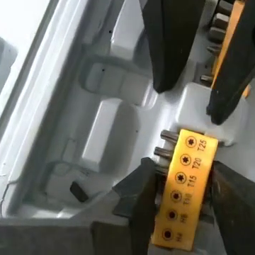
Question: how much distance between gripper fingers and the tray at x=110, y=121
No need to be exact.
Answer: Approx. 4 cm.

